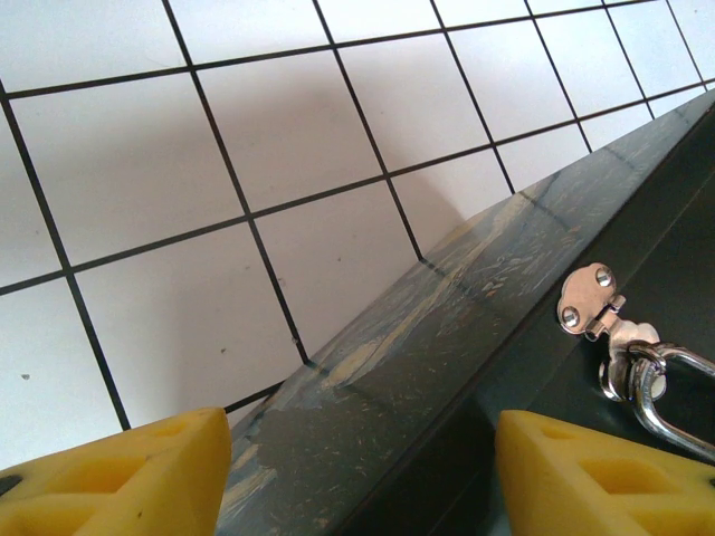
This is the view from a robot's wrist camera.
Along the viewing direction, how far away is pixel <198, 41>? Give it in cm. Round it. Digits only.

28

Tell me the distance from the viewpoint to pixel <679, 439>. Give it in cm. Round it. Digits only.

11

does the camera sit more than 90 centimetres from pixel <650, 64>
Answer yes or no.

no

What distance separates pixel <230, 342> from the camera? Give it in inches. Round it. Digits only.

10

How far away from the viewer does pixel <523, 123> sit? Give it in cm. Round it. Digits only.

36

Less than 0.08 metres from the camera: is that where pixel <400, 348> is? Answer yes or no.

no

